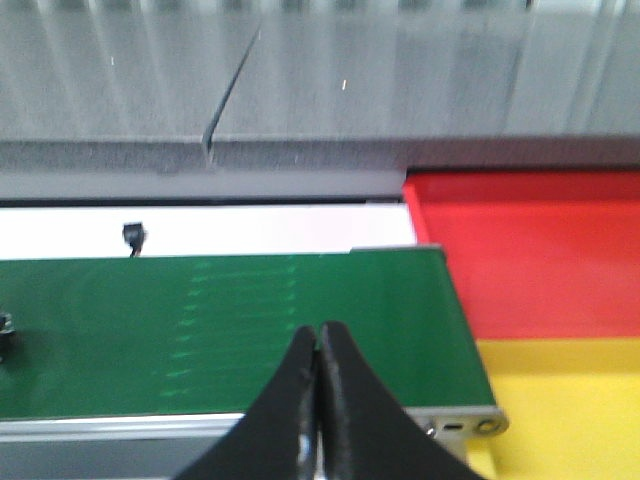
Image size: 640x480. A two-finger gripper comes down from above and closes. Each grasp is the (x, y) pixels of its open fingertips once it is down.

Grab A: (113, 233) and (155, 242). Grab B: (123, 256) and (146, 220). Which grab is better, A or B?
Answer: A

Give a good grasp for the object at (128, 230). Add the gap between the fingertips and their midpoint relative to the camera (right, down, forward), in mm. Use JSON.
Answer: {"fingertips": [[104, 243], [163, 232]], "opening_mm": 61, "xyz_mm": [-197, 10, 535]}

